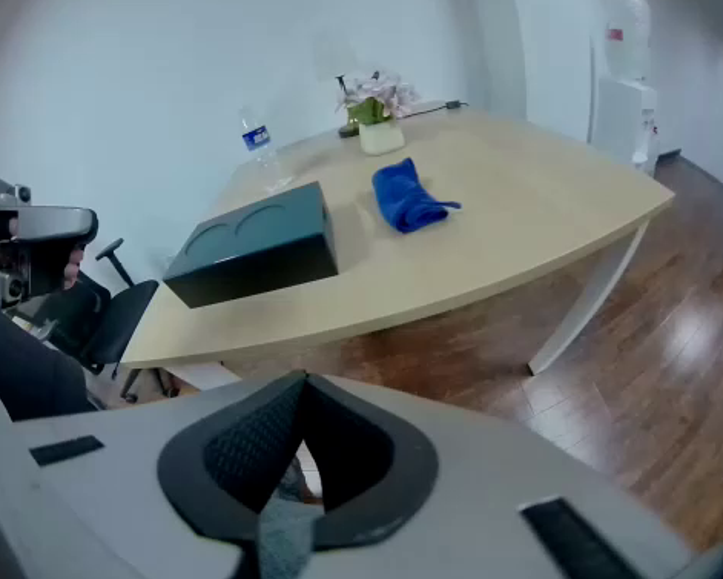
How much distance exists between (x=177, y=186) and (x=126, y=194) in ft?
1.182

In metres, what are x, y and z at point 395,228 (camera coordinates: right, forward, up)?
(0.048, 0.314, 0.083)

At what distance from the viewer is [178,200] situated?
945mm

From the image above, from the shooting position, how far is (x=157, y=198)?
897 millimetres

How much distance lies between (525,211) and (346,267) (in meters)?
0.269

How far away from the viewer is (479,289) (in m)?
0.241

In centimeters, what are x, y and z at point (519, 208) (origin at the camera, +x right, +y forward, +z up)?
(23.4, 30.4, 11.0)

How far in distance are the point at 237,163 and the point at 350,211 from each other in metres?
0.909

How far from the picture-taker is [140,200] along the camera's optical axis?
2.846 feet

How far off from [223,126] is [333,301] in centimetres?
107.2

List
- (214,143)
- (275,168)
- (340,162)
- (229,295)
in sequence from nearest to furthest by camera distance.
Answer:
(229,295) → (275,168) → (340,162) → (214,143)

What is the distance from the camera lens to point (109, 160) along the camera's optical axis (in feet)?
2.131

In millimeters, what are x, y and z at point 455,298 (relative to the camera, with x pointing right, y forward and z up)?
(98, 243, -11)

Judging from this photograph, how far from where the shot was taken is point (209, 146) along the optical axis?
810mm

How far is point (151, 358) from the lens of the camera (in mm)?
246

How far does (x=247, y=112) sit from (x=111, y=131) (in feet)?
3.430

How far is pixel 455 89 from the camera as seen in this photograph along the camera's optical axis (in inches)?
34.46

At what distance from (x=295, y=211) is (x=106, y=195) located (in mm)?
1508

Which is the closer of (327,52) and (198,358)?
(198,358)

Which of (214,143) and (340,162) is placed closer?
(340,162)

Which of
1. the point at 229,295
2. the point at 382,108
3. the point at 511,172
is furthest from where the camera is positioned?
the point at 382,108

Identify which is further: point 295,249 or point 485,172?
point 485,172

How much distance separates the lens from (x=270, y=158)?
48.3cm
